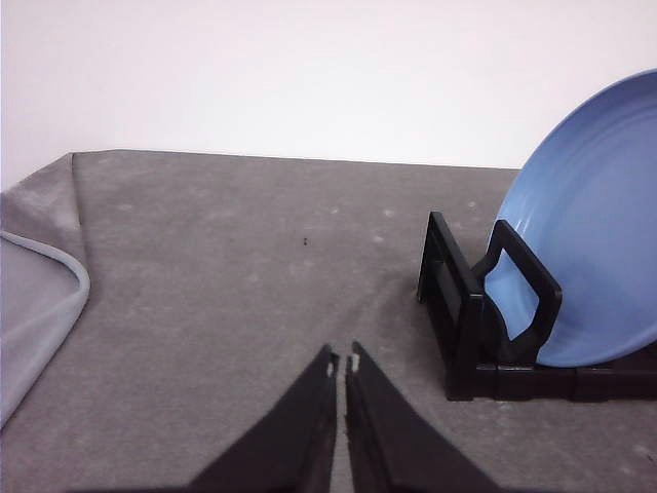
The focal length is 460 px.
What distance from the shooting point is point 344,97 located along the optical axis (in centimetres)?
69.0

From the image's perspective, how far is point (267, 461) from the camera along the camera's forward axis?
73 millimetres

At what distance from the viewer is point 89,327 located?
13.90 inches

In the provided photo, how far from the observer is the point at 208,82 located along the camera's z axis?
683mm

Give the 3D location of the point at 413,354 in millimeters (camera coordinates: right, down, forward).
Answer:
(53, 80, 344)

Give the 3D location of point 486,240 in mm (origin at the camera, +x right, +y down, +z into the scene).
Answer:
(159, -5, 516)

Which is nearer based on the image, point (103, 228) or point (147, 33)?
point (103, 228)

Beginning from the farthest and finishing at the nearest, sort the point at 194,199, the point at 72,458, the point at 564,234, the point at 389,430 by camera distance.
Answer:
the point at 194,199 > the point at 564,234 > the point at 72,458 > the point at 389,430

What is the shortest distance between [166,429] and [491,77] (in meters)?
0.621

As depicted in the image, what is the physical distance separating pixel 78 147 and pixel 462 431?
70.4 cm

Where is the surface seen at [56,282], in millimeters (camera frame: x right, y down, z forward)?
(-239, 31, 394)

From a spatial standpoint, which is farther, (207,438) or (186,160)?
(186,160)

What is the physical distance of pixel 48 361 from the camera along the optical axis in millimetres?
318

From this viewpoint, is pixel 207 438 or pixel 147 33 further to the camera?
pixel 147 33

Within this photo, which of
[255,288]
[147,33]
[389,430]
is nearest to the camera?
[389,430]

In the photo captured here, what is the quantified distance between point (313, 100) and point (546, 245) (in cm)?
43.5

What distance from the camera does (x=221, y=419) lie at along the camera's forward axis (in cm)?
28.1

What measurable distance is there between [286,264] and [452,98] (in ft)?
1.310

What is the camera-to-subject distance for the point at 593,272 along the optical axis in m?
0.318

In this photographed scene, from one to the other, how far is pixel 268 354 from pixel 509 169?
1.812 feet

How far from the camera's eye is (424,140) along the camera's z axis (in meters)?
0.718

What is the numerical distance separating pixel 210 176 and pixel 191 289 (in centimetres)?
29.9

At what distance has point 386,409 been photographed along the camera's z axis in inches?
3.53
